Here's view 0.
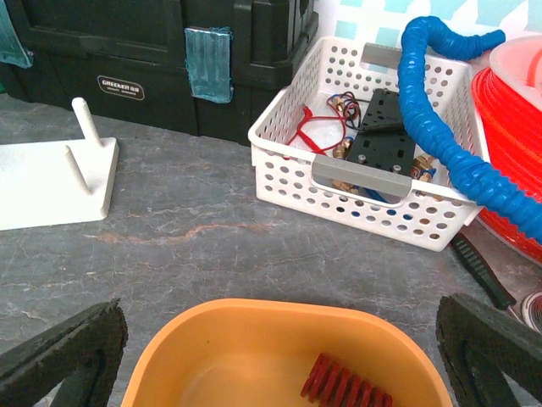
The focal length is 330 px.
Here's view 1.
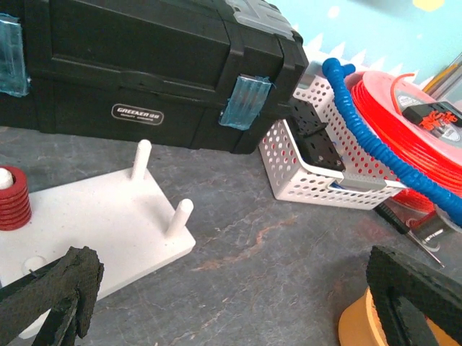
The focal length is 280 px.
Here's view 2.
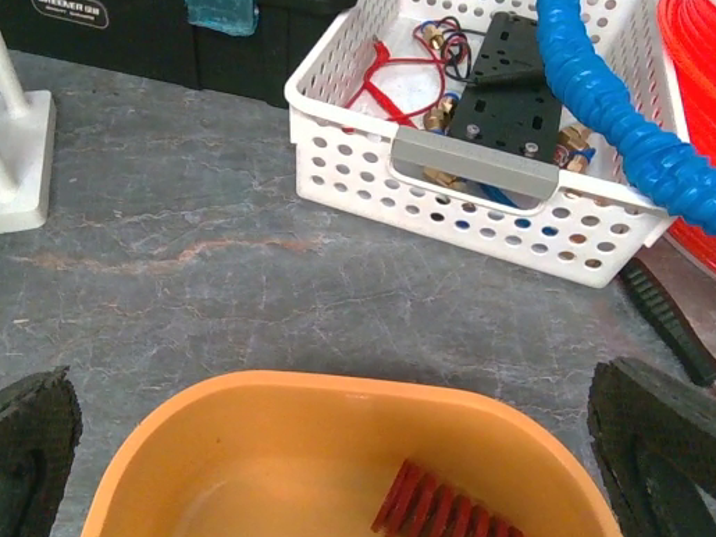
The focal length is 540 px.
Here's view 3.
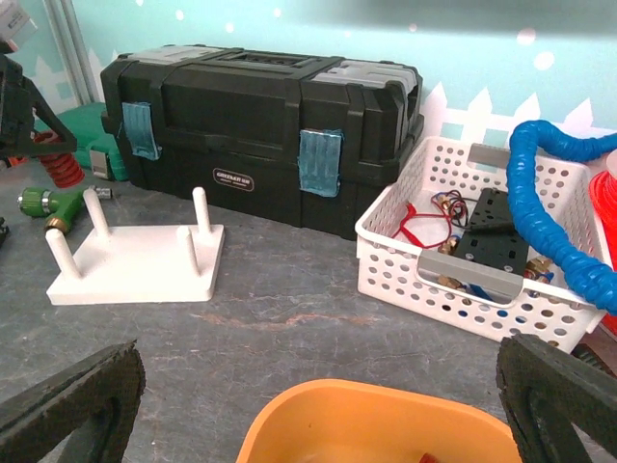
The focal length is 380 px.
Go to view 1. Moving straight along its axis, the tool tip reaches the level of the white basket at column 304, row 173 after 259 mm.
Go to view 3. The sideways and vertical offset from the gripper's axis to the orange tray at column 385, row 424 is 47 mm right and 140 mm down.
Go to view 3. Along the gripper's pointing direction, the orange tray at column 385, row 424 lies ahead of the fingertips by 82 mm.
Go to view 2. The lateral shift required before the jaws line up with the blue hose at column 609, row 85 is 138 mm right.
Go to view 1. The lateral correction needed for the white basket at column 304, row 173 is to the right.
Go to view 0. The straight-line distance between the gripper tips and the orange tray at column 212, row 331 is 121 mm.
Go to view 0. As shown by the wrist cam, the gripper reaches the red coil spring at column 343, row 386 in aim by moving down.
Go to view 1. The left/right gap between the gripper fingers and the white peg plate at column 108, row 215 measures 131 mm left.
